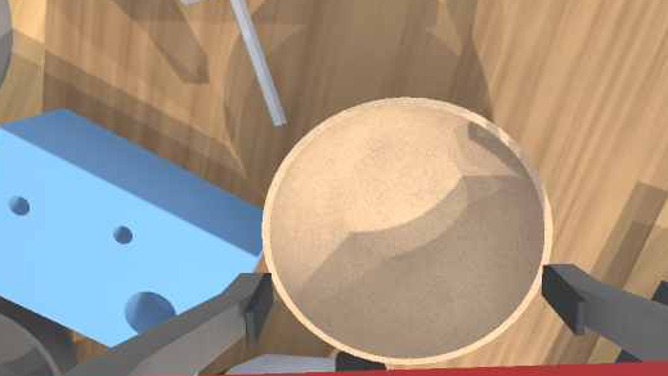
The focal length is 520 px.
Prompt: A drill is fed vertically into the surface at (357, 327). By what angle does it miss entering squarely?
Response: 76°

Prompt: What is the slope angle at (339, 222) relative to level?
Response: 43°

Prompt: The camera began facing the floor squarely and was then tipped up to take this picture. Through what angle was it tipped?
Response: 19°

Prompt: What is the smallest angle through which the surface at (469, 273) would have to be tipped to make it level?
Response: 53°

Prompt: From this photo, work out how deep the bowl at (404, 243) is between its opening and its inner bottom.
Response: 0.043 metres

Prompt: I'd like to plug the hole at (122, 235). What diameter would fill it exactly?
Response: 0.008 metres

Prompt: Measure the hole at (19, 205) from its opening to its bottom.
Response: 0.007 metres

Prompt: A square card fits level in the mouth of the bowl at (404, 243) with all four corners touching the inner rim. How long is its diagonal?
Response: 0.099 metres

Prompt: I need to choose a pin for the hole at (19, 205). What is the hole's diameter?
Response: 0.008 metres

